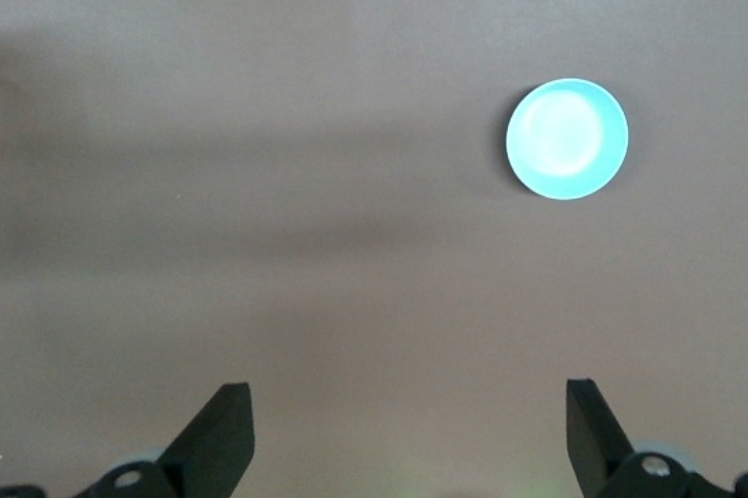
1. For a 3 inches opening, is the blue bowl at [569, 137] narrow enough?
no
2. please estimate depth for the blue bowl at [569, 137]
0.568 meters
